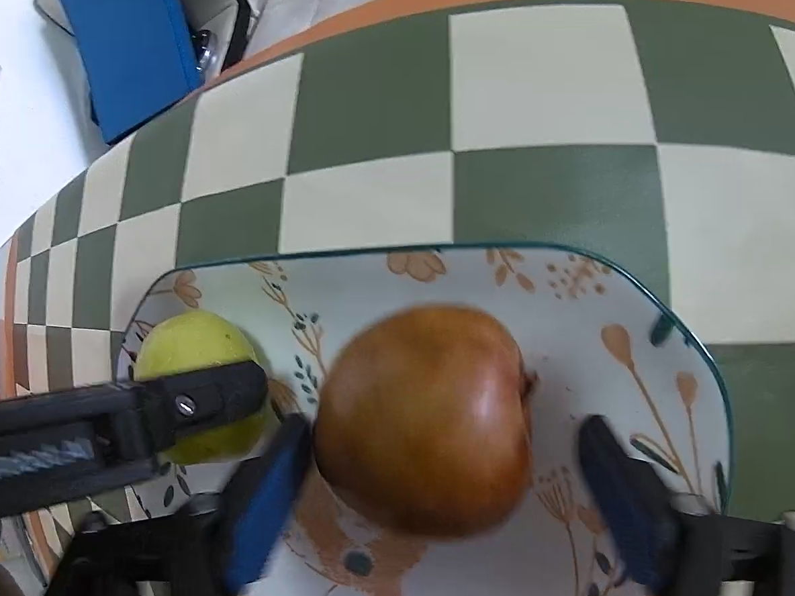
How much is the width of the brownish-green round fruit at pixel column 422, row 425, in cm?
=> Somewhere near 5.2 cm.
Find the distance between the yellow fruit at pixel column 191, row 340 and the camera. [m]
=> Roughly 0.129 m from the viewpoint.
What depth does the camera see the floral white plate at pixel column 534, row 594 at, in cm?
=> Around 12.6 cm.
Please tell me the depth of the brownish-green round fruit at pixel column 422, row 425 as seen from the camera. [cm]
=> Roughly 8.6 cm.
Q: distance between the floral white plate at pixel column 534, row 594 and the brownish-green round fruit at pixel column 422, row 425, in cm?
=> Best guess: 10.0 cm.
